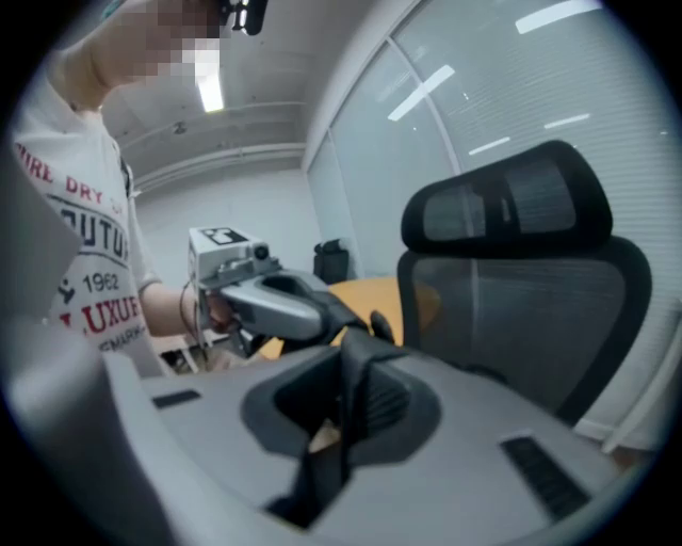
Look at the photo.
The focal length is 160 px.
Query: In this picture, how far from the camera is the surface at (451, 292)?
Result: Approximately 0.329 m.
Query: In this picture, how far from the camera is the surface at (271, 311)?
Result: Approximately 0.111 m.
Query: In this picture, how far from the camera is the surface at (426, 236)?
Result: Approximately 0.321 m.
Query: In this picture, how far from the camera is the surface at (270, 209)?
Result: Approximately 2.331 m.
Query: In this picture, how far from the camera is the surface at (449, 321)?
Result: Approximately 0.334 m.
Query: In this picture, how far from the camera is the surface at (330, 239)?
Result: Approximately 2.198 m.
